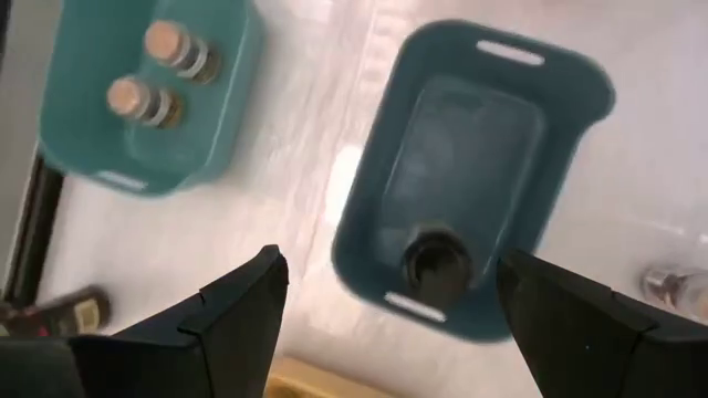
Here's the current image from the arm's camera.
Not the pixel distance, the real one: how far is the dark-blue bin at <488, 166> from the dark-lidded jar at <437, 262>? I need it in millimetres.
Roughly 132 millimetres in a straight line.

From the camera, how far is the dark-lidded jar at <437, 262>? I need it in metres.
0.218 metres from the camera.

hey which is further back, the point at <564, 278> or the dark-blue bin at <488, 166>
I think the dark-blue bin at <488, 166>.

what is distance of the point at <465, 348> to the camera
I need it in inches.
Maybe 12.7 inches.

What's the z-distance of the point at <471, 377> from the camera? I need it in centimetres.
I'd estimate 32.3 centimetres.

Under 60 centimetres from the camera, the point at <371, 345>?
Yes.

